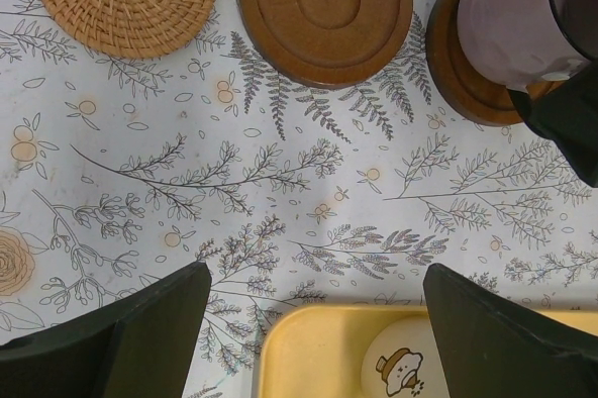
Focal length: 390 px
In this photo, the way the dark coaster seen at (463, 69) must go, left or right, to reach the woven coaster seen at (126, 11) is left.
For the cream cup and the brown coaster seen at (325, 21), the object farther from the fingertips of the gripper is the brown coaster.
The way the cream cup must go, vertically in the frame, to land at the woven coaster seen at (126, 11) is up.
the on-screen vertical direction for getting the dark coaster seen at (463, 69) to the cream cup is down
